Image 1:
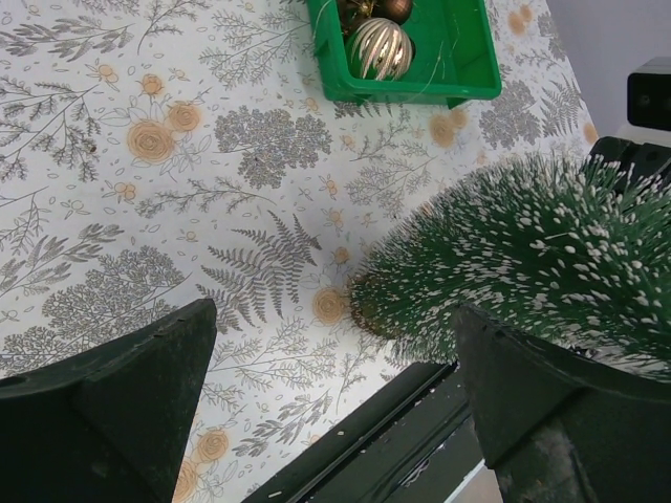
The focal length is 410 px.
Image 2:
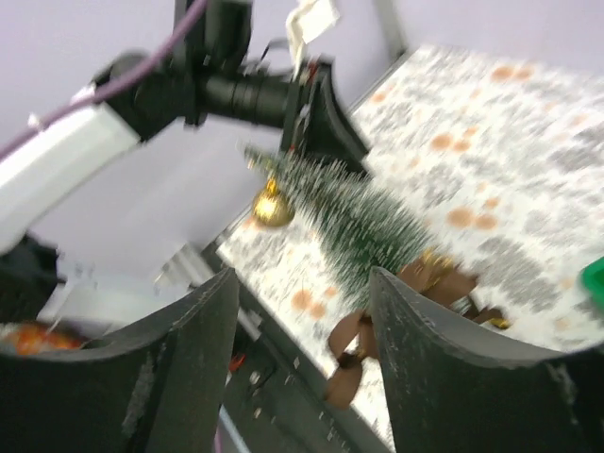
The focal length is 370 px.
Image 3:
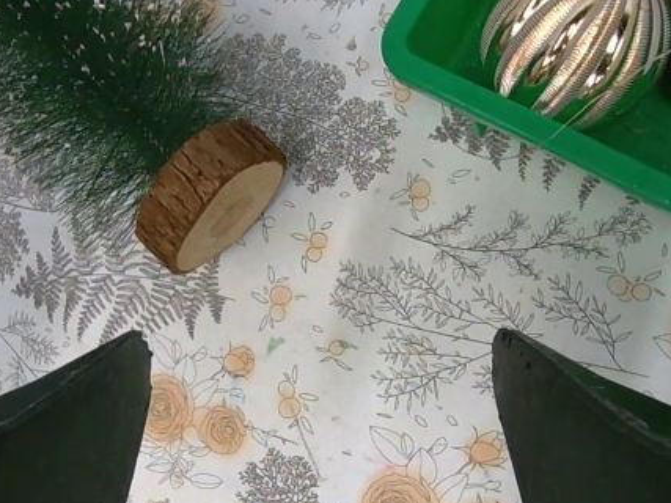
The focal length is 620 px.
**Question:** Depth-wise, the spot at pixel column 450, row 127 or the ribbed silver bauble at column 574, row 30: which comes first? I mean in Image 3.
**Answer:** The ribbed silver bauble at column 574, row 30.

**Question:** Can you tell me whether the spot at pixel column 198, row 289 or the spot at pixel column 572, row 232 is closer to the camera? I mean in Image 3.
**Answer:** The spot at pixel column 572, row 232.

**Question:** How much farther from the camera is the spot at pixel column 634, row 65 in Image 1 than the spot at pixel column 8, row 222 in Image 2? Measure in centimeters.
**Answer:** 34.9 centimetres.

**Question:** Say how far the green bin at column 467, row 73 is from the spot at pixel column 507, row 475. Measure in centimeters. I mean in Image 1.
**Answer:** 56.8 centimetres.

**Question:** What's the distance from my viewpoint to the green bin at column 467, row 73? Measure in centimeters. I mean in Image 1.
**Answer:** 55.8 centimetres.

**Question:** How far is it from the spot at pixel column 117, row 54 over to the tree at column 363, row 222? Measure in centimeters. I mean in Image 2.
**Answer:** 56.5 centimetres.

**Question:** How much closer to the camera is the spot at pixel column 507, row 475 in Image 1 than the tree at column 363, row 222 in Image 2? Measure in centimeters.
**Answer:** 18.3 centimetres.

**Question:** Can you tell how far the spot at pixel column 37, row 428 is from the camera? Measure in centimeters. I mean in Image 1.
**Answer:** 6.1 centimetres.

